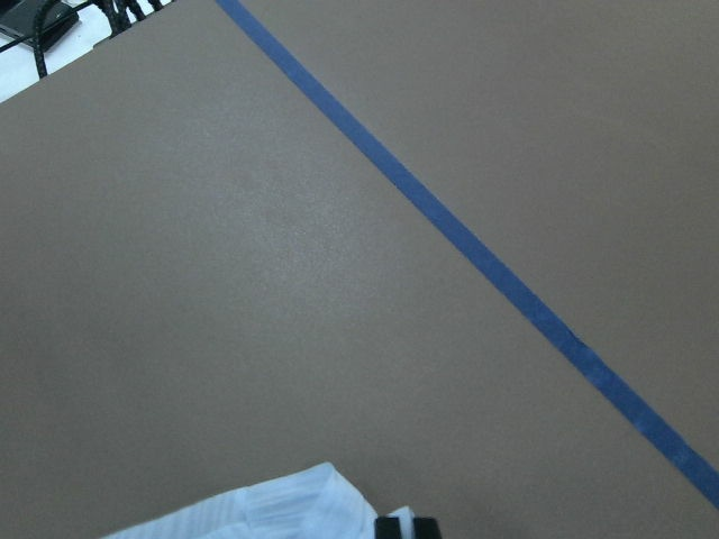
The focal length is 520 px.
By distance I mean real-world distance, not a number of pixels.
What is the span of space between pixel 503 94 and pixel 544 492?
0.596 ft

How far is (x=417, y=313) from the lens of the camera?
0.214 metres

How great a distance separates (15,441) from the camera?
200 millimetres

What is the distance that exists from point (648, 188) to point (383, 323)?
13.5 centimetres

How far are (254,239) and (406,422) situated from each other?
0.335 ft

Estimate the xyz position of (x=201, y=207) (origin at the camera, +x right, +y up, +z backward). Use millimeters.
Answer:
(-73, 28, -239)

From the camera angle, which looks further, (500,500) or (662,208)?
(662,208)

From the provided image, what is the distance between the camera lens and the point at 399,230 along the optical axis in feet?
0.753

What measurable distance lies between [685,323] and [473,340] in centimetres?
8.5

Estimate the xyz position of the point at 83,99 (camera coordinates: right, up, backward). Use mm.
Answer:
(-144, 87, -268)

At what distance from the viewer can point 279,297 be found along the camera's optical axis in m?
0.220

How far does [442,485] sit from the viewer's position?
0.613ft

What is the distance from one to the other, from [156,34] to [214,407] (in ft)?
0.683

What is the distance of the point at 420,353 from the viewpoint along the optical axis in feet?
0.679

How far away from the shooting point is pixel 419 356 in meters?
0.207

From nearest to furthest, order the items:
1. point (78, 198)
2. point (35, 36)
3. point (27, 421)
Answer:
point (27, 421) → point (78, 198) → point (35, 36)

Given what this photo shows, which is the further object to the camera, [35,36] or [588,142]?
[35,36]

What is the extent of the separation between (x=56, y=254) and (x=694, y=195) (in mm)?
286

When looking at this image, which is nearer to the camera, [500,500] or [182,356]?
[500,500]

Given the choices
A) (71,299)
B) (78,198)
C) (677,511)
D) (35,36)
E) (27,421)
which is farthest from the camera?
(35,36)

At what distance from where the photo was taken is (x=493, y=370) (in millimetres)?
203

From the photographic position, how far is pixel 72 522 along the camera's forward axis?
0.187 metres

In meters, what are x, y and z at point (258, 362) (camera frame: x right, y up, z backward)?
(-0.041, -0.038, -0.208)
